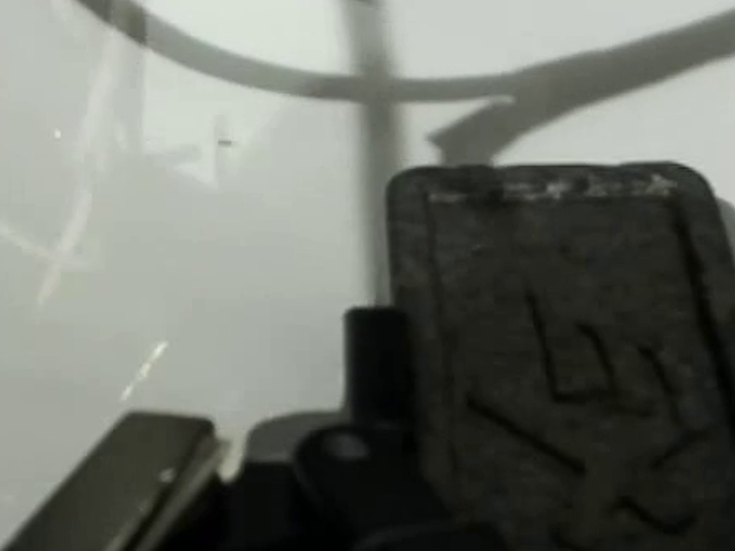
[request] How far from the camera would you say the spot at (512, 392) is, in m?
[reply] About 0.150 m
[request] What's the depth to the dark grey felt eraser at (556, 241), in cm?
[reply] About 16.6 cm
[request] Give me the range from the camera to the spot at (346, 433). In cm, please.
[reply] About 12.4 cm
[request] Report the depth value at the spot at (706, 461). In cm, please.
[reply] About 14.4 cm
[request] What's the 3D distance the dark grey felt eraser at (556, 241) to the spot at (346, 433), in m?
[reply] About 0.054 m
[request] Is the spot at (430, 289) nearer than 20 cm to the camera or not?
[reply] Yes
